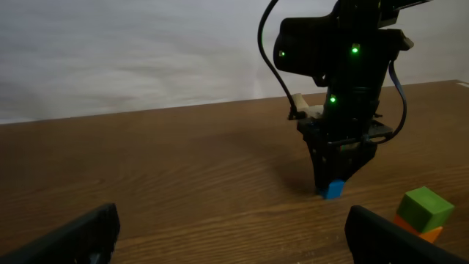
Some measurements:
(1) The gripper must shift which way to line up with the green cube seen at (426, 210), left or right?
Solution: Relative to the end effector, the green cube seen at (426, 210) falls on the right.
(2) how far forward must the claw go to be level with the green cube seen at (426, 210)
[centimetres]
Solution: Looking down the gripper's axis, the fingertips are behind the green cube seen at (426, 210) by 9.7 centimetres.
